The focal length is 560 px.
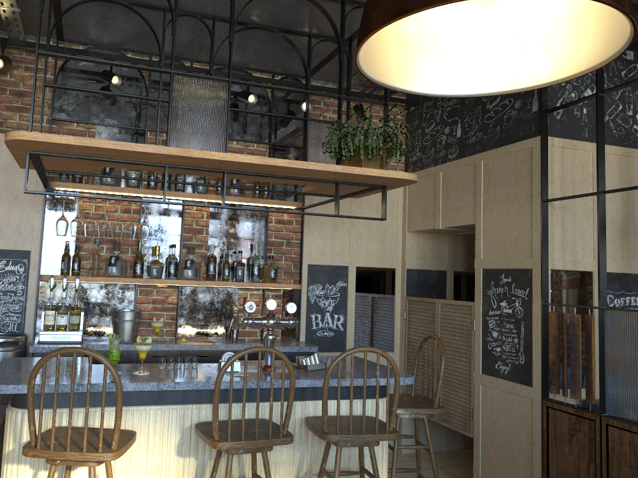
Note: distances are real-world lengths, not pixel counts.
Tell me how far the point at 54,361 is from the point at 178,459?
3.20ft

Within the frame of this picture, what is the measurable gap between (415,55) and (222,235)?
3.84 meters

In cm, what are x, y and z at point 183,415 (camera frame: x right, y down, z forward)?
(-71, 93, 291)

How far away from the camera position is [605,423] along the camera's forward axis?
3.31 metres

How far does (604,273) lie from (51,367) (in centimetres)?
317

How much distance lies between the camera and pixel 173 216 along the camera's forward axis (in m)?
4.52

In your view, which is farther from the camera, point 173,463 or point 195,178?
point 195,178

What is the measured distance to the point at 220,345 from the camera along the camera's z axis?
439 cm

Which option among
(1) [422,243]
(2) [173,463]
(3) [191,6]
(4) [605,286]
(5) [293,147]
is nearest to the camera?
(2) [173,463]

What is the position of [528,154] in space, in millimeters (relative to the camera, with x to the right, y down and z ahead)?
(1412, -577, 3950)

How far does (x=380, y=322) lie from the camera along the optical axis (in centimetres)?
523

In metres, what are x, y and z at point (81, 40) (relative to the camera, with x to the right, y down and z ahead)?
(-1.87, -1.57, 4.24)

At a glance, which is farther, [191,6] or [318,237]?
[318,237]

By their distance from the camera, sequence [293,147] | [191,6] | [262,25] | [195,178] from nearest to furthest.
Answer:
[191,6], [262,25], [195,178], [293,147]

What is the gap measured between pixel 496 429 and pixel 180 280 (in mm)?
2537

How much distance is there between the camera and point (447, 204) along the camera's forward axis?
4752mm

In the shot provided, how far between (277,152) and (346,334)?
1734mm

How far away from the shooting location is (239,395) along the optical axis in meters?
3.06

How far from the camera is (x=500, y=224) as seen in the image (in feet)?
13.7

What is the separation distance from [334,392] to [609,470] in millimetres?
1543

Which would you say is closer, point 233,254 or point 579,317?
point 579,317

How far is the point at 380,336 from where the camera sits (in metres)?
5.22

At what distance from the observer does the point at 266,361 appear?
329cm
